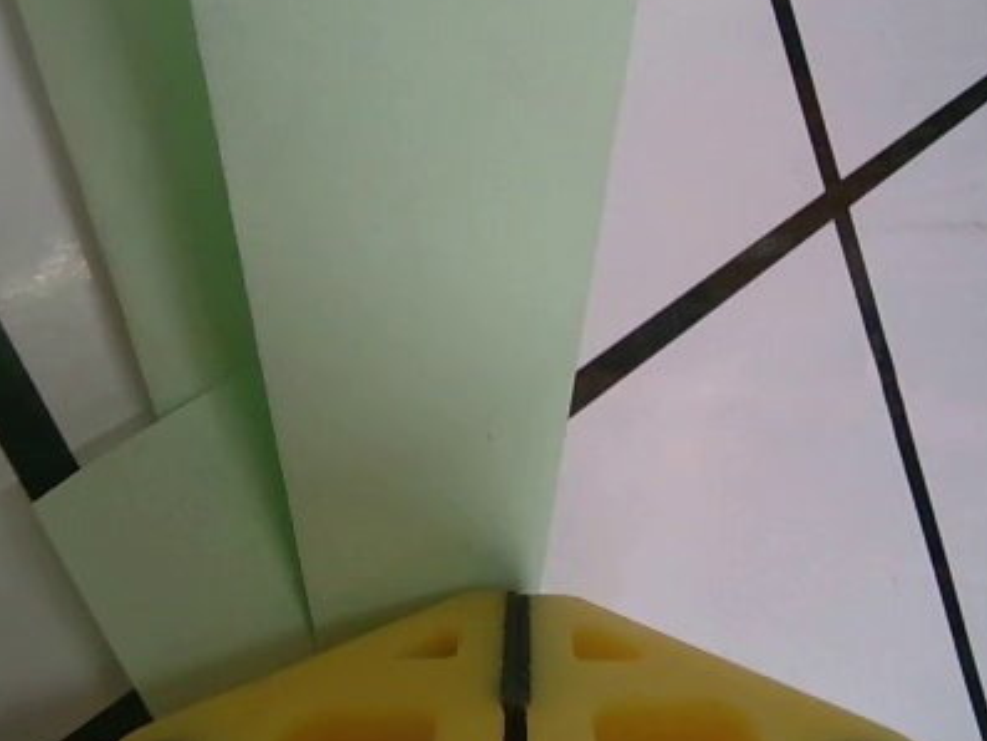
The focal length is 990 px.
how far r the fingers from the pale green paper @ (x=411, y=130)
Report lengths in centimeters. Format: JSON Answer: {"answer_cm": 5.0}
